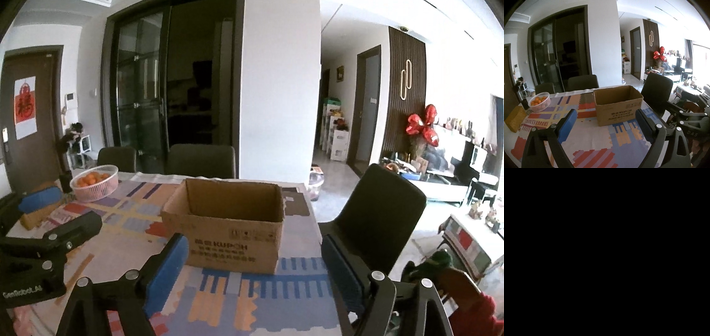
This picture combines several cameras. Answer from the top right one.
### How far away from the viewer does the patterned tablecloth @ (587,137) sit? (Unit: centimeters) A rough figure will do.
Estimated at 33 centimeters.

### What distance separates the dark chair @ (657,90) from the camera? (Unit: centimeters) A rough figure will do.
74 centimeters.

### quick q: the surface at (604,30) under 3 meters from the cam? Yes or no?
Yes

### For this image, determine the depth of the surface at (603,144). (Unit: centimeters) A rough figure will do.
Estimated at 29 centimeters.

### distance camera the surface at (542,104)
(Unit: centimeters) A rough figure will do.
Estimated at 50 centimeters.

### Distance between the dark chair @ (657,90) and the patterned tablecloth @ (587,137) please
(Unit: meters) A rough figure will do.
approx 0.80 meters

